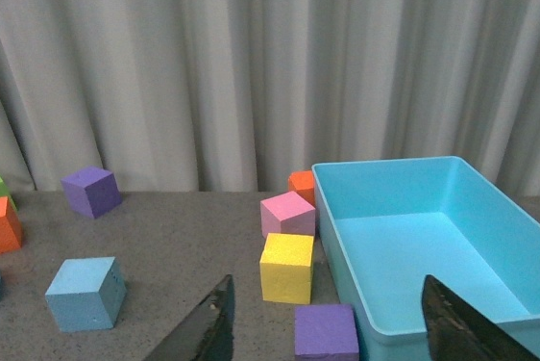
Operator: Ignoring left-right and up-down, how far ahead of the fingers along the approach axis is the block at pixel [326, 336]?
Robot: 16.9 centimetres
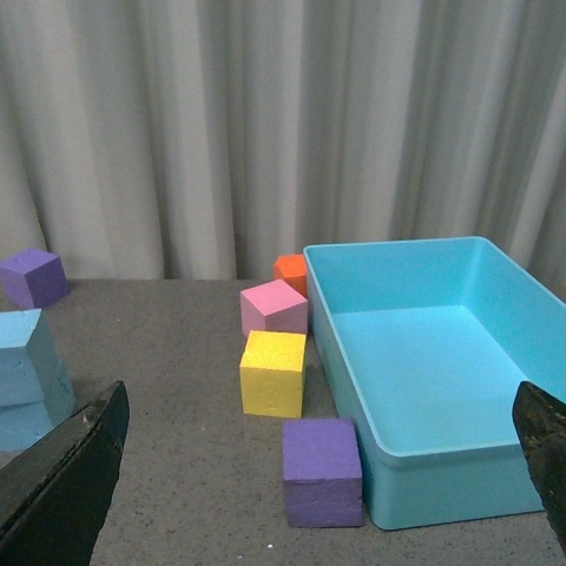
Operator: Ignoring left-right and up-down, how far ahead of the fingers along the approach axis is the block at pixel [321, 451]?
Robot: 17.4 centimetres
